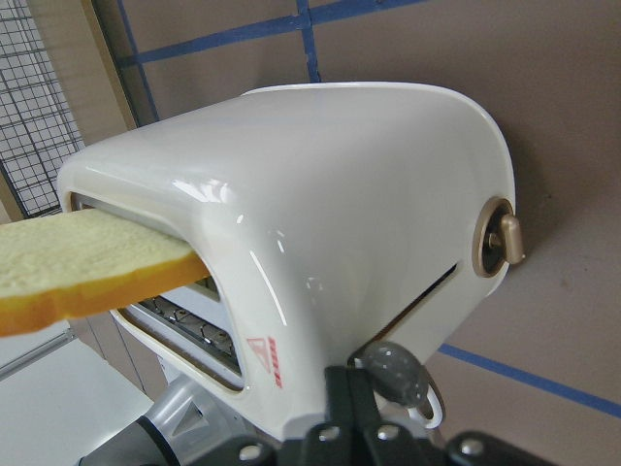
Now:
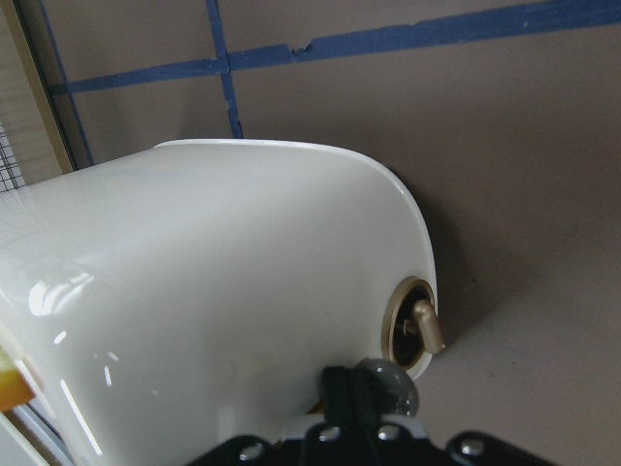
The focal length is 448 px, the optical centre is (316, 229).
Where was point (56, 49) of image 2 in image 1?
[127, 22]
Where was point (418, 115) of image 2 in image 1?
[500, 47]
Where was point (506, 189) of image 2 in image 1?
[583, 108]
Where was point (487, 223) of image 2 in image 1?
[564, 141]
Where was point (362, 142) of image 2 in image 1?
[443, 78]
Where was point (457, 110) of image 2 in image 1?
[538, 39]
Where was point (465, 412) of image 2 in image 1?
[536, 322]
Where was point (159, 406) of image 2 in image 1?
[327, 270]
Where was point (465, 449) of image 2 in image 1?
on the gripper
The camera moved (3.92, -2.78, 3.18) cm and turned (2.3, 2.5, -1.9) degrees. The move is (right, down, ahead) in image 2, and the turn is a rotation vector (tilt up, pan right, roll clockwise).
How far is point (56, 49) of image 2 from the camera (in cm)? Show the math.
Same point in image 1: (127, 22)
Lens distortion: small
Without the rotation = (127, 22) rotated by (-2.3, -2.5, 1.9) degrees = (114, 33)
Parallax in x = 114 - 56 = 58 px
Pixels from centre = 114 - 316 = -202 px
Depth = (focal length * move right - pixels from centre * move ahead) / parallax = (448 * 3.92 - (-202) * 3.18) / 58 = (1756.16 - (-642.36)) / 58 = 2398.52 / 58 = 41.4 cm
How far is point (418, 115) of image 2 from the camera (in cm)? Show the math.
Same point in image 1: (500, 47)
Lens distortion: small
Without the rotation = (500, 47) rotated by (-2.3, -2.5, 1.9) degrees = (480, 76)
Parallax in x = 480 - 418 = 62 px
Pixels from centre = 480 - 316 = 164 px
Depth = (focal length * move right - pixels from centre * move ahead) / parallax = (448 * 3.92 - 164 * 3.18) / 62 = (1756.16 - 521.52) / 62 = 1234.64 / 62 = 19.9 cm
